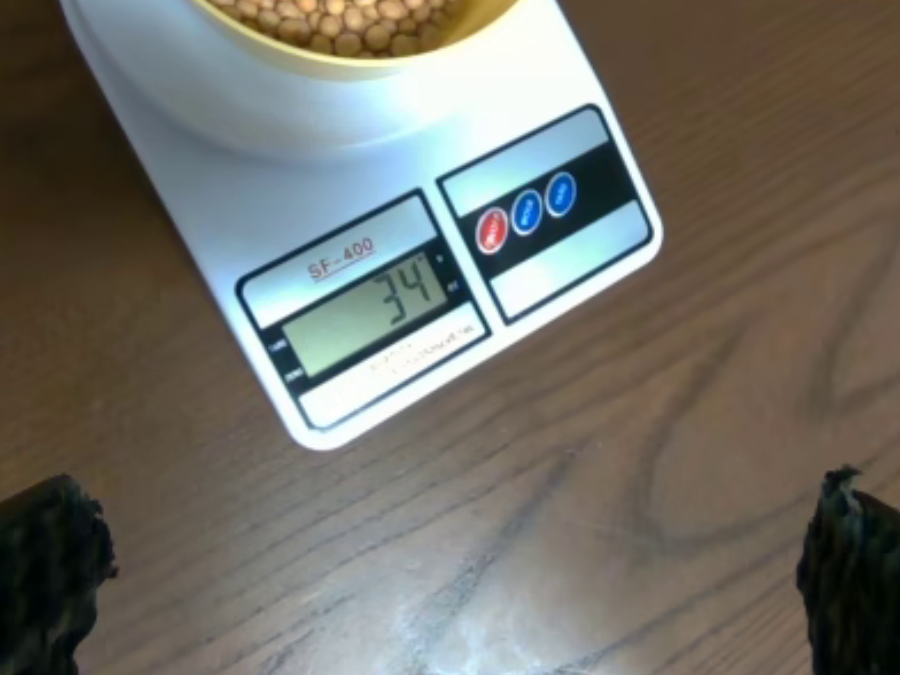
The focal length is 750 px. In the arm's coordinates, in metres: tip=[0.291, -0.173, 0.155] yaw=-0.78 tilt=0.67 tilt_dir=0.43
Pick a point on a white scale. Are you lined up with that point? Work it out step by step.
White scale: pixel (412, 210)
Where the gripper would land if it went straight down: (332, 449)
Error right in the image ≈ 0.022 m
Error up in the image ≈ 0.077 m
Image right, in the arm's axes = (cos(yaw), sin(yaw)) = (cos(-0.78), sin(-0.78)) = (0.711, -0.703)
Image up, in the arm's axes = (-sin(yaw), cos(yaw)) = (0.703, 0.711)
Move = error right · image right + error up · image up = 0.022 · (0.711, -0.703) + 0.077 · (0.703, 0.711) = (0.070, 0.039) m
Goal = tip + move = (0.291, -0.173) + (0.070, 0.039) = (0.361, -0.134) m
Distance to move = √(0.070² + 0.039²) = 0.080 m
Lined up (within 0.02 m)? 0.080 ≥ 0.02, so no
